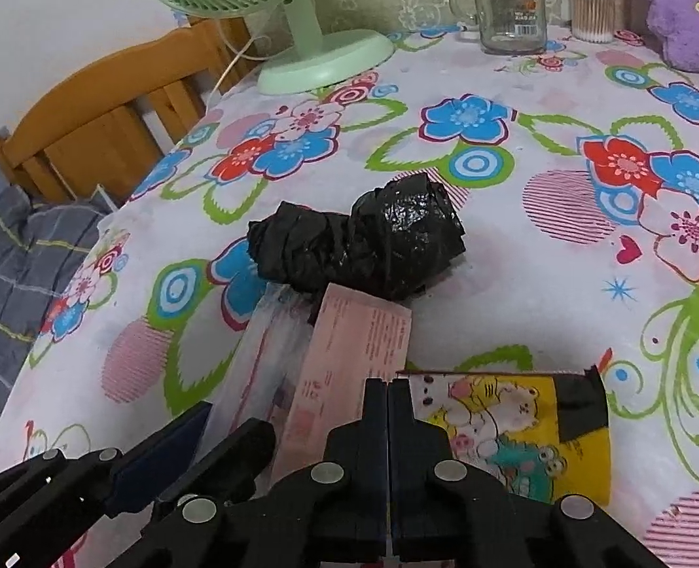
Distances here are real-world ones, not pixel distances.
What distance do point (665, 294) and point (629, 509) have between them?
100 millimetres

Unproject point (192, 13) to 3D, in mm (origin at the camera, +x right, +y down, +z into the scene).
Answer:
(-167, -277, 324)

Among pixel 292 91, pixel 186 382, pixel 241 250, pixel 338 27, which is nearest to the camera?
pixel 186 382

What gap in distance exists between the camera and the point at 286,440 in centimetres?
13.1

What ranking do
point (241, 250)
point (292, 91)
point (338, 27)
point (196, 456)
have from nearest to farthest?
1. point (196, 456)
2. point (241, 250)
3. point (292, 91)
4. point (338, 27)

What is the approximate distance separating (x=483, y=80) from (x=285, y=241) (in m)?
0.25

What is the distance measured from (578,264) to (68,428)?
301mm

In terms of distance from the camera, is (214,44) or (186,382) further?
(214,44)

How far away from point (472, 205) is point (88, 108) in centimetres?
81.6

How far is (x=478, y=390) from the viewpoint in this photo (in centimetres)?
12.3

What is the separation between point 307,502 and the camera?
69 mm

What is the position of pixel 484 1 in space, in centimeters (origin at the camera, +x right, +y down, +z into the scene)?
(12.8, -28.5, 31.5)

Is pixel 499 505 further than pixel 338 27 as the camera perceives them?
No

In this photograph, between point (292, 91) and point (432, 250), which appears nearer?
point (432, 250)

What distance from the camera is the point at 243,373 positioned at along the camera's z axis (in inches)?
5.99

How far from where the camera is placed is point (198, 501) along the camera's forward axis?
6.8cm

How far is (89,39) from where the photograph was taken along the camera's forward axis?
54.7cm

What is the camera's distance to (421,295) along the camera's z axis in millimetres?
185

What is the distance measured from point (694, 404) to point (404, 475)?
12.7 cm

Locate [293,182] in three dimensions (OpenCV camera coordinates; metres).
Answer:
(-0.040, -0.072, 0.279)

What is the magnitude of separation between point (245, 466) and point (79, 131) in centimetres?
90.8

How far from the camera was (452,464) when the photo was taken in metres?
0.08

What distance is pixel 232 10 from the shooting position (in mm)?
319
